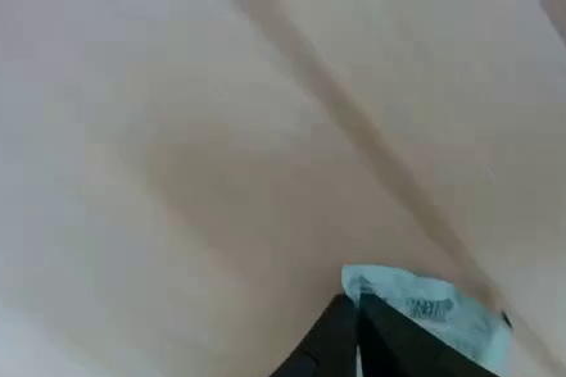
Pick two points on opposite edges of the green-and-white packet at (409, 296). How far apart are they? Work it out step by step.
Actual size ≈ 5.5 cm
Endpoints: (345, 265), (508, 345)
Size in pixels = √((508 - 345)² + (345 - 265)²) = 182 px
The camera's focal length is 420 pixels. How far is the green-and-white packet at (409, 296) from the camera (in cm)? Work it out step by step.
Depth = focal length · actual size / size in pixels = 420 · 5.5 / 182 = 12.7 cm
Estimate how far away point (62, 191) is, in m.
0.11
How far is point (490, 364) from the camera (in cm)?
12.4
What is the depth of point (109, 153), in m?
0.11
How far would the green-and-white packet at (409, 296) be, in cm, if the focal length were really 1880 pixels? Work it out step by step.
Depth = focal length · actual size / size in pixels = 1880 · 5.5 / 182 = 56.8 cm
